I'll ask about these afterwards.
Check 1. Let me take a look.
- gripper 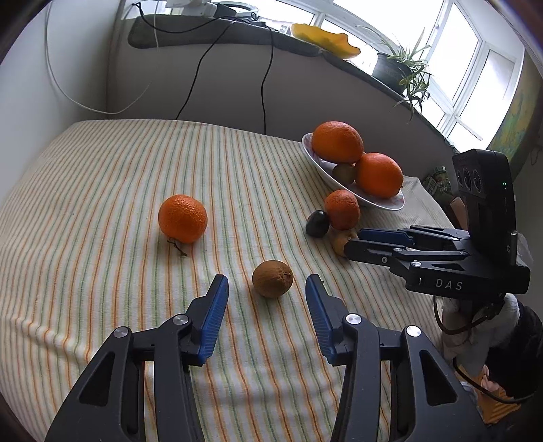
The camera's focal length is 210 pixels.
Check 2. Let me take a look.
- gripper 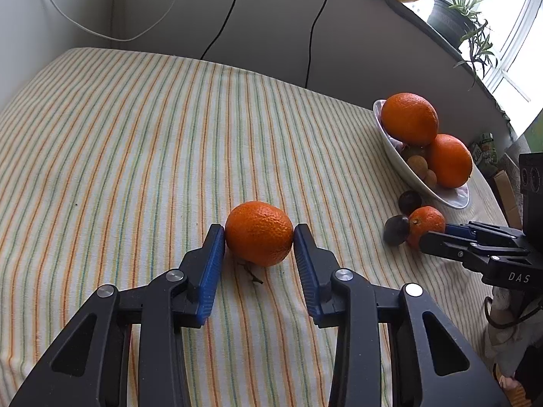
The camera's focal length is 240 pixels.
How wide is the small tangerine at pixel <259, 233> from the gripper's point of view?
To grasp the small tangerine at pixel <259, 233>, the gripper must open about 34mm.
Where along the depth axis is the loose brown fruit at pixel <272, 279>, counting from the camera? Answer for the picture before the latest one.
Seen from the camera, the loose brown fruit at pixel <272, 279> lies at a depth of 125mm.
